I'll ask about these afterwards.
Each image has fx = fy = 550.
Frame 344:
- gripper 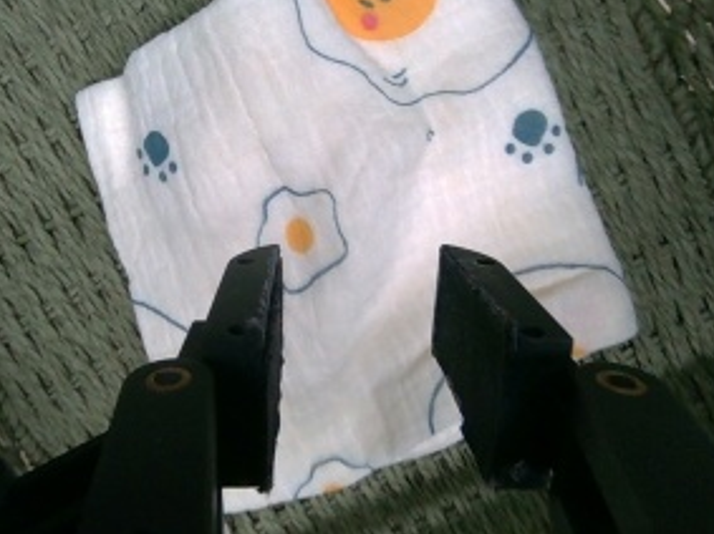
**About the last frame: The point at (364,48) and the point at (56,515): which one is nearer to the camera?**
The point at (56,515), it seems.

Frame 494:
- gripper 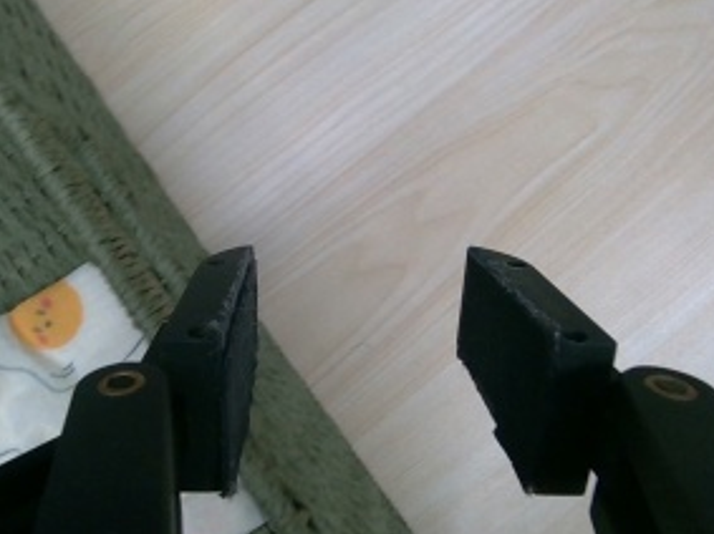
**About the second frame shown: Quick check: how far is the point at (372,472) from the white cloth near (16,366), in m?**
Approximately 0.167 metres.

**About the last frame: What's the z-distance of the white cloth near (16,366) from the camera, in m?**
Maybe 0.231 metres.

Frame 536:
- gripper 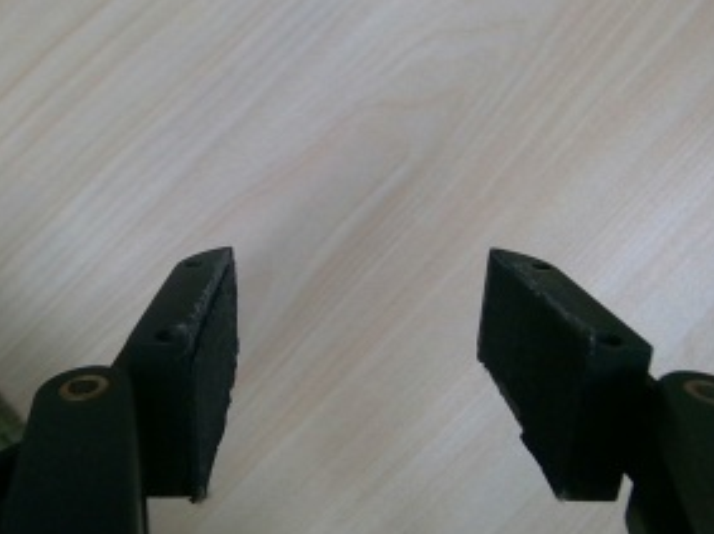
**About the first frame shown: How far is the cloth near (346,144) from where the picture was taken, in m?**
I'd say 0.158 metres.

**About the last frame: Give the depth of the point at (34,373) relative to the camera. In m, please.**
0.210 metres or so.

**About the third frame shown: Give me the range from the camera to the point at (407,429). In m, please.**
I'd estimate 0.213 metres.

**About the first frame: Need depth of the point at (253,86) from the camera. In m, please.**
The depth is 0.148 metres.

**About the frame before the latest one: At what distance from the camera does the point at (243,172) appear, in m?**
Maybe 0.264 metres.

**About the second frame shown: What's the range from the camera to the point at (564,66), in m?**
The camera is 0.269 metres from the point at (564,66).

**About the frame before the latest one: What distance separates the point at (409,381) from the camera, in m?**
0.257 metres.

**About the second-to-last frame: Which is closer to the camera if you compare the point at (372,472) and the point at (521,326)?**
The point at (521,326) is nearer the lens.

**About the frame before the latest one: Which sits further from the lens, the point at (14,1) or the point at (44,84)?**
The more distant is the point at (14,1).

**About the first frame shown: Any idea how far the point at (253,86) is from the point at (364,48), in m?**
That's roughly 0.035 metres.

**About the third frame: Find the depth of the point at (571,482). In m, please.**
0.078 metres or so.

